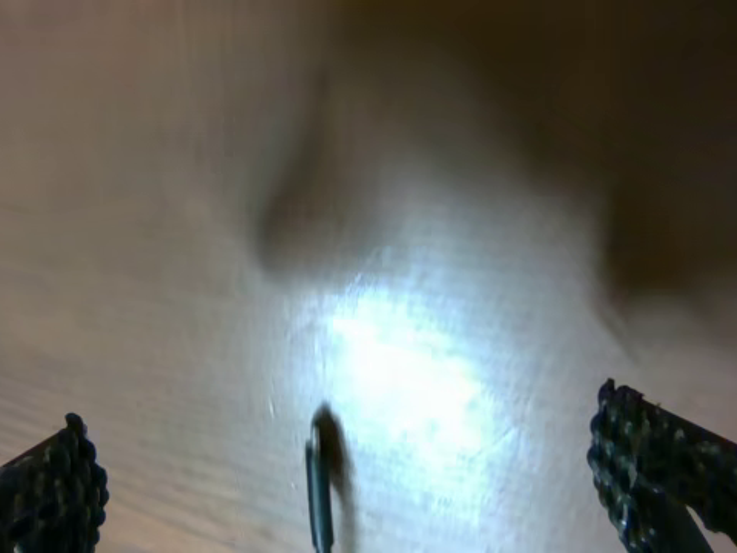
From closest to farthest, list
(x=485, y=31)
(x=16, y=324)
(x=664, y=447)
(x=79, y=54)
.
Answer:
1. (x=664, y=447)
2. (x=485, y=31)
3. (x=79, y=54)
4. (x=16, y=324)

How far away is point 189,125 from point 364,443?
0.10 metres

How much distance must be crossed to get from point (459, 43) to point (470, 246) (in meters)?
0.04

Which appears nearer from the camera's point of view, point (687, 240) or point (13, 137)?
point (687, 240)

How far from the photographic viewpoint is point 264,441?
0.15 meters

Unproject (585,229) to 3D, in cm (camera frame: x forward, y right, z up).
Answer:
(11.1, 4.6, 1.0)

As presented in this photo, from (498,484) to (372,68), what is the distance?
111 millimetres

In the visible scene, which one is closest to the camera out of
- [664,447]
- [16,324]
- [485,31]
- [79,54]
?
[664,447]

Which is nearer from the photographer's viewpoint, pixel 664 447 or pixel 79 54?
pixel 664 447

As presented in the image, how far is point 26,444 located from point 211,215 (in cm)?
13.6

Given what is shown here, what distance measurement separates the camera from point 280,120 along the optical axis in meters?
0.12

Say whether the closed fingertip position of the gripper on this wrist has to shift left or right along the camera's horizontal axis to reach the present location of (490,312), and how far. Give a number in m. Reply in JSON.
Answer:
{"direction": "right", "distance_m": 0.037}

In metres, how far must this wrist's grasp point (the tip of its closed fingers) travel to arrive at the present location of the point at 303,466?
0.07

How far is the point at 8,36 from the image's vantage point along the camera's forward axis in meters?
0.13

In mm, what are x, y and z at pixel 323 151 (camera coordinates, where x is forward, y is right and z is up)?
(118, -11, 30)

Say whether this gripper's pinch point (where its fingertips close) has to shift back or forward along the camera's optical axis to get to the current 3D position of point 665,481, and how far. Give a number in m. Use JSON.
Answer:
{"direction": "back", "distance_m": 0.018}

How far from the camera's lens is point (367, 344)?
5.24 inches

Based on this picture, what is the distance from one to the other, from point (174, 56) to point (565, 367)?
0.12 m

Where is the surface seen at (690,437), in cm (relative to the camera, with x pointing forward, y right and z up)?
(7.7, 4.7, -2.4)

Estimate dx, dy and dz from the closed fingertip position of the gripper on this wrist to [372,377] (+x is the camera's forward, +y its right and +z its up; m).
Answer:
(0.042, 0.009, 0.007)

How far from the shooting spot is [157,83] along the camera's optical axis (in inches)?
4.80

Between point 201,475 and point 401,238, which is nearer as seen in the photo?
point 401,238

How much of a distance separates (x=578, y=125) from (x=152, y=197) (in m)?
0.11

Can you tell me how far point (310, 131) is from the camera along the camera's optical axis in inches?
4.60

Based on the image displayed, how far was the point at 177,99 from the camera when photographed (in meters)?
0.12

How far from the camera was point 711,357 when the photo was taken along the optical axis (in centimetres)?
11.4

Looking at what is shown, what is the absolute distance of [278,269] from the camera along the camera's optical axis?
0.432 feet
